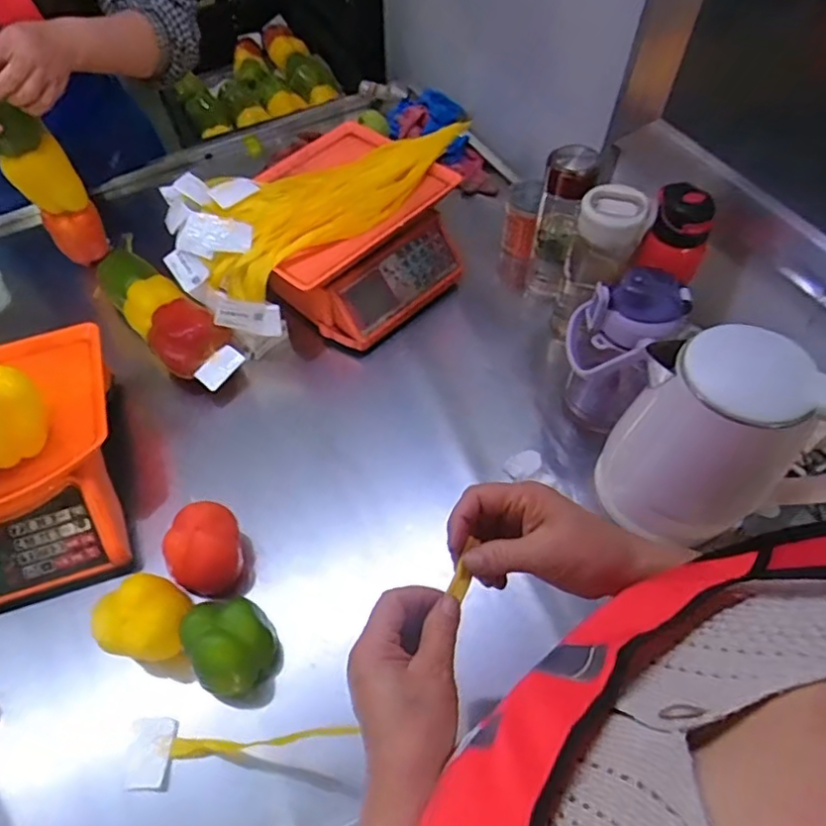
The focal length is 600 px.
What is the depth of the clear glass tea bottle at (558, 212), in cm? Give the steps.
Edges: (577, 144), (543, 298)
Real size: about 20.7 cm
Size in pixels = sqrt((577 - 543)^2 + (298 - 144)^2) = 158 px
Distance = focal length * real size / size in pixels = 600 * 20.7 / 158 = 78.6 cm
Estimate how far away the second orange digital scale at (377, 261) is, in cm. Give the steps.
Edges: (357, 121), (358, 354)
Real size: about 33.5 cm
Size in pixels = sqrt((358 - 357)^2 + (354 - 121)^2) = 233 px
Distance = focal length * real size / size in pixels = 600 * 33.5 / 233 = 86.3 cm
